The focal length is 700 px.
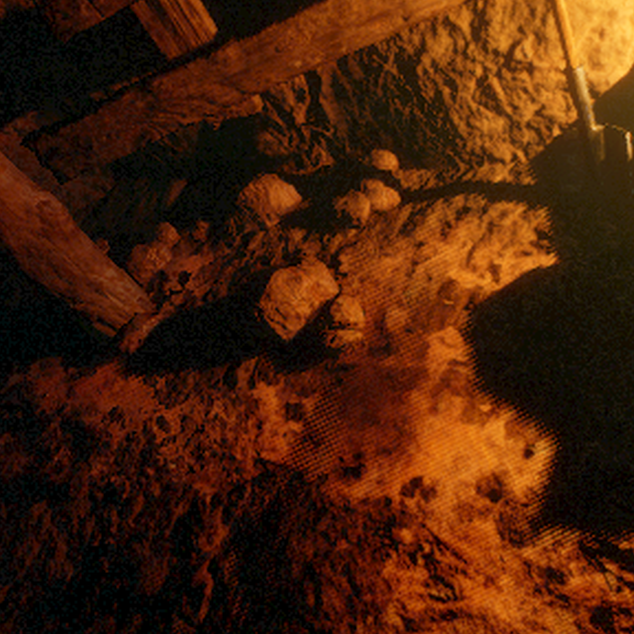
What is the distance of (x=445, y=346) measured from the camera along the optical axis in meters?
2.62

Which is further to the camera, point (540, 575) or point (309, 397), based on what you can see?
point (309, 397)

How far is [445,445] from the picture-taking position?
7.66ft

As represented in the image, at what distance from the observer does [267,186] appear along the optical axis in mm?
3463

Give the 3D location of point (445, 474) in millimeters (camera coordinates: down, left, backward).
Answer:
(494, -397, -2284)

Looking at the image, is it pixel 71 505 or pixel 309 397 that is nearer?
pixel 309 397

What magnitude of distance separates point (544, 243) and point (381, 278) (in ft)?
2.20

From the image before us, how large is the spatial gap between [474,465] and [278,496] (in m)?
0.77

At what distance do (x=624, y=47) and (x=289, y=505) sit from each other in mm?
2046

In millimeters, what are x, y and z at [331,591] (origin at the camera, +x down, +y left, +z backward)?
(847, -35, -2219)

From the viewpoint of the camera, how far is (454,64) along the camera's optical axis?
285 centimetres

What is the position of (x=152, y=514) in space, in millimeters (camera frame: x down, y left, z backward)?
(818, 693, -2910)

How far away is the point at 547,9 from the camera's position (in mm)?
2599

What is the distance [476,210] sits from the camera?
2937 millimetres

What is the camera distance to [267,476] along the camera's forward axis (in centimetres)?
279

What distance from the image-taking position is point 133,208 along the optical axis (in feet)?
13.5

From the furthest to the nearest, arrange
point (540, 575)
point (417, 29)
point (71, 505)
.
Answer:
point (71, 505) → point (417, 29) → point (540, 575)

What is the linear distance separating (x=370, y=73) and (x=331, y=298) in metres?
1.00

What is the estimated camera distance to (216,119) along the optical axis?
2.91 m

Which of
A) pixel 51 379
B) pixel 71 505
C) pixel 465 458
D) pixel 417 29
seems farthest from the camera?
pixel 51 379

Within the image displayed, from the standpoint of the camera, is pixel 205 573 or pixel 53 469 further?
pixel 53 469

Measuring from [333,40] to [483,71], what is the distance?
2.09 feet

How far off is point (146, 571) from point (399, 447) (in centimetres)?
117
